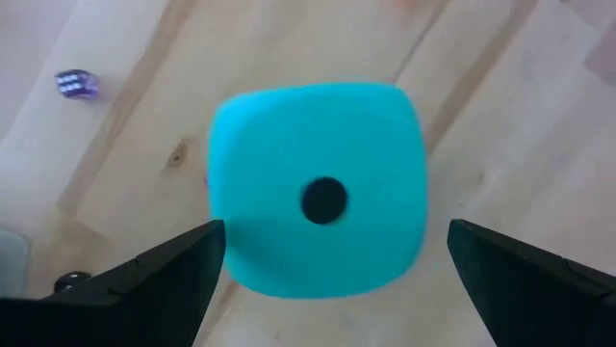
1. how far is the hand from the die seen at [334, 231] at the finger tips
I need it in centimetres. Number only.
0.3
